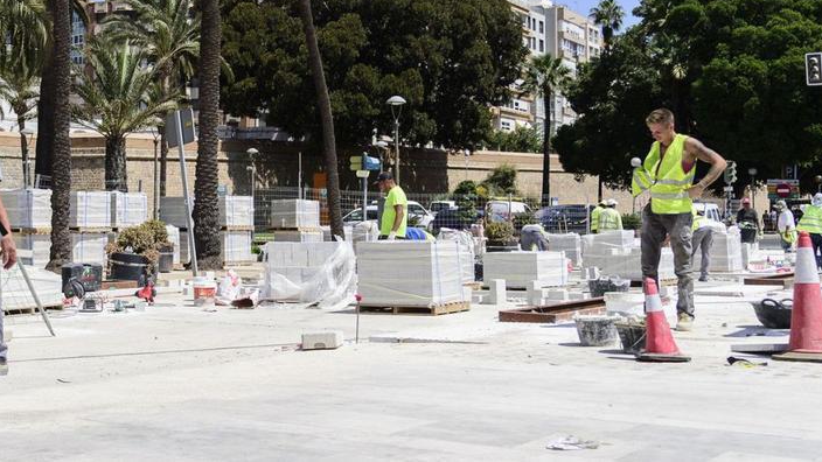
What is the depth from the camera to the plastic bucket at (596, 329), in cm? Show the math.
Edges: (576, 331), (617, 331)
Real size across the line of sight ≈ 31.5 cm
Size in pixels = 617 − 576 = 41 px
Focal length ≈ 1260 px
Distance from the camera = focal length × real size / size in pixels = 1260 × 31.5 / 41 = 968.0 cm
